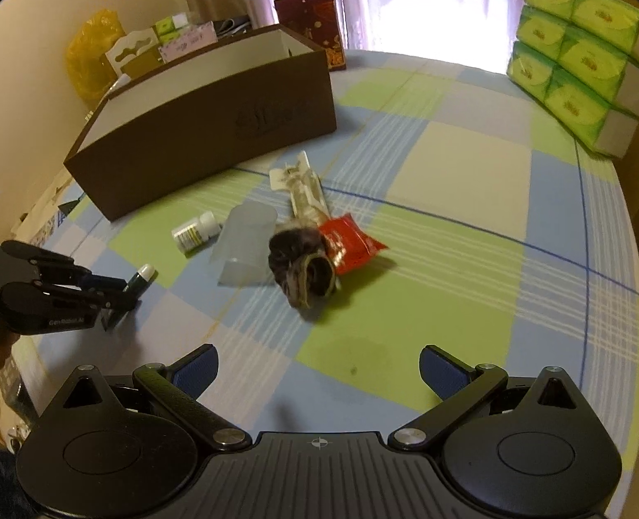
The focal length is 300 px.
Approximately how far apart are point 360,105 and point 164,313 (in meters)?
0.379

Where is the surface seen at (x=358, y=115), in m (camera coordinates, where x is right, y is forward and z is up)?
(0.055, 0.397, 0.201)

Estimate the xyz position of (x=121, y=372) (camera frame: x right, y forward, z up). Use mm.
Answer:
(-180, 225, -100)

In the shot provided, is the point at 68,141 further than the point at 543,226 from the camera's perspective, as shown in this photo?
Yes

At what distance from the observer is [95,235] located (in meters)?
0.349

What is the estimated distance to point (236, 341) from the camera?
232mm

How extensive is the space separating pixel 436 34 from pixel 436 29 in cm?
2.6

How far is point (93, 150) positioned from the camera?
272mm

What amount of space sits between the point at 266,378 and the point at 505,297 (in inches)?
7.81

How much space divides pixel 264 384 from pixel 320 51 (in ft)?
1.089

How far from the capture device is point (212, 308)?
254mm

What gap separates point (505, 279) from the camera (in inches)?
8.90

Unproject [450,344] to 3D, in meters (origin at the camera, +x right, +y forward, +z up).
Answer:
(0.095, 0.204, -0.061)

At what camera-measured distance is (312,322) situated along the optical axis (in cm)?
23.3

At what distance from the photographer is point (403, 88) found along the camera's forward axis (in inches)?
17.15

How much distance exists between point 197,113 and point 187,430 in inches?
12.99

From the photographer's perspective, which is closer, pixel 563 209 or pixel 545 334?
pixel 545 334

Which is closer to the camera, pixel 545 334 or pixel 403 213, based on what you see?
pixel 545 334

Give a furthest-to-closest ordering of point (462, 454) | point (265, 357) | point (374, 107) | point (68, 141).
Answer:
1. point (68, 141)
2. point (374, 107)
3. point (265, 357)
4. point (462, 454)

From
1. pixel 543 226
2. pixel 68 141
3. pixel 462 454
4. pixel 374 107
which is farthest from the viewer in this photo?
pixel 68 141

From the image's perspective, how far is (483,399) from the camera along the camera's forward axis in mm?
68

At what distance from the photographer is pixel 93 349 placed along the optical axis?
242 mm

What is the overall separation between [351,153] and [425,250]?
0.517 feet
